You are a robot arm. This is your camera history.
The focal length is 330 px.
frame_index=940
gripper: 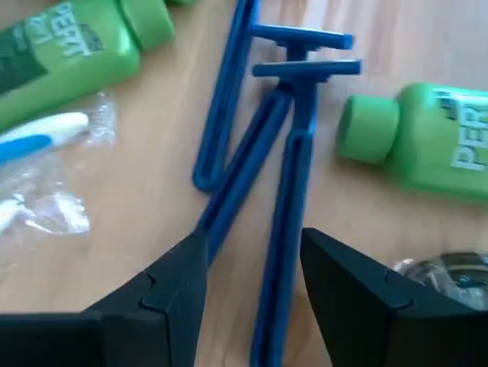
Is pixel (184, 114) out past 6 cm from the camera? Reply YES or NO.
YES

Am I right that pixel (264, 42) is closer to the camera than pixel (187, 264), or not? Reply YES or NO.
NO

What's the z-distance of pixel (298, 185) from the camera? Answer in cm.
12.0 cm

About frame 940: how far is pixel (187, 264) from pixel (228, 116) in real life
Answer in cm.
6.9 cm

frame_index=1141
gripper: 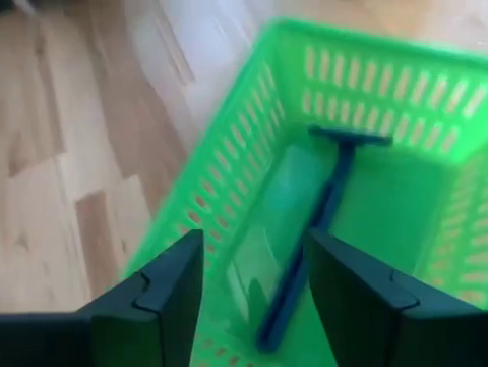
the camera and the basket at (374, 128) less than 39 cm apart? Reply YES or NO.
YES

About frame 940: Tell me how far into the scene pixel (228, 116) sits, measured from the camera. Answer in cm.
12.8 cm

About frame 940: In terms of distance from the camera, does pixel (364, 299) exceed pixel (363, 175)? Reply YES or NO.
NO

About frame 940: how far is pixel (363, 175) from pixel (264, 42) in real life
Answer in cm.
6.9 cm

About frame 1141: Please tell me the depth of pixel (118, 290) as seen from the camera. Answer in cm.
6.4 cm

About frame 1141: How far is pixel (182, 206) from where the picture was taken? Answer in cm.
12.4 cm

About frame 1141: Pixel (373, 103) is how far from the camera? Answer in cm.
15.6 cm

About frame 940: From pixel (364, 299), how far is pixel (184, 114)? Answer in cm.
9.7 cm

